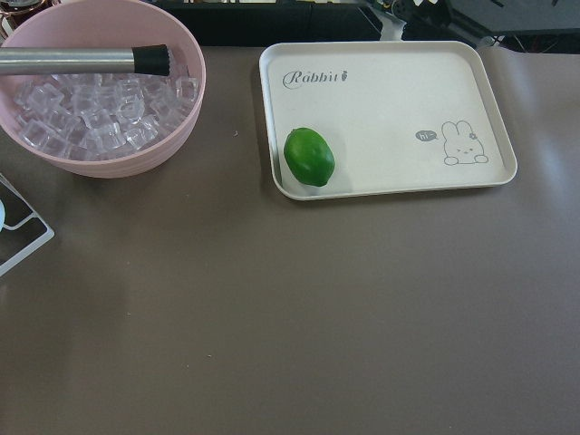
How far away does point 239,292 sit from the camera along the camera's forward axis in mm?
436

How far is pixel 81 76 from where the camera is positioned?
1.398 feet

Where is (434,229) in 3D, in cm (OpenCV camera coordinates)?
(16.7, 1.1, 48.9)

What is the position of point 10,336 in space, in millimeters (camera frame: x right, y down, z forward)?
(-264, 110, 396)

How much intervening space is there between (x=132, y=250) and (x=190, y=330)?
0.340ft

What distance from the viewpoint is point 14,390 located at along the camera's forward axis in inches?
14.99

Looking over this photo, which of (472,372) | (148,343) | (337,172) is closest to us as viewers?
(148,343)

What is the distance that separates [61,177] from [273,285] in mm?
259

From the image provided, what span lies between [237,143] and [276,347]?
23.6cm

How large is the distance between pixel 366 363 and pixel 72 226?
336 mm

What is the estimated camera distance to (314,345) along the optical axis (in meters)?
0.426

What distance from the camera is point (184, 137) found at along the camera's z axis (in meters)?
0.421

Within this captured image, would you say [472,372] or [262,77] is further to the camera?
[262,77]

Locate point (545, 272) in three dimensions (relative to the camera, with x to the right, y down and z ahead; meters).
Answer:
(0.295, 0.061, 0.487)

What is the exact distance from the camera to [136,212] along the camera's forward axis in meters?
0.454

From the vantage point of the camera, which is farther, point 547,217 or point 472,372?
point 547,217

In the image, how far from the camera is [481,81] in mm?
572

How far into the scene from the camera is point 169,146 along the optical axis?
15.85 inches

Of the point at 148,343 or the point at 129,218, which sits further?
the point at 129,218

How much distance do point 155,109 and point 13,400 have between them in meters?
0.302

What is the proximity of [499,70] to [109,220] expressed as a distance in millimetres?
547

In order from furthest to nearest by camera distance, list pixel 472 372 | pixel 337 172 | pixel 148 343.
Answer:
pixel 337 172
pixel 472 372
pixel 148 343

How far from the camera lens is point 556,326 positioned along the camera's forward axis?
0.465m
